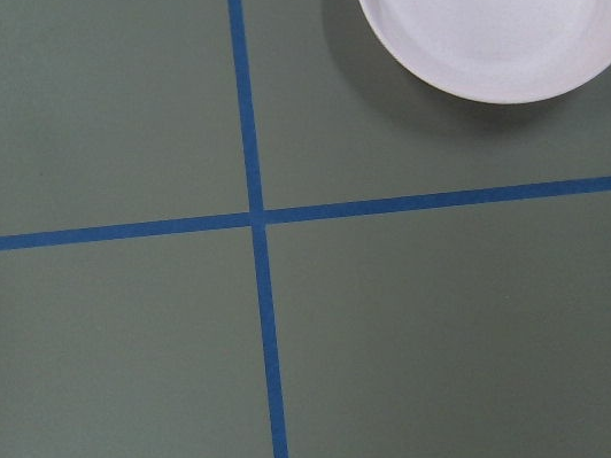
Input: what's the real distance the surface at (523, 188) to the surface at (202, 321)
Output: Roughly 9.1 inches.
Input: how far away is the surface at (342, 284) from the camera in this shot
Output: Roughly 14.1 inches.
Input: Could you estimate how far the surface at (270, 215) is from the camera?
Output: Roughly 14.2 inches.
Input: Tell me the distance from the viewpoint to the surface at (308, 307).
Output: Roughly 14.1 inches.
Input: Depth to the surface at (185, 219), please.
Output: Roughly 14.2 inches.
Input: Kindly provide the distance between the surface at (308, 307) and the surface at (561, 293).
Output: Roughly 6.6 inches.
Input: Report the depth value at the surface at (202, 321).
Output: Roughly 14.2 inches.
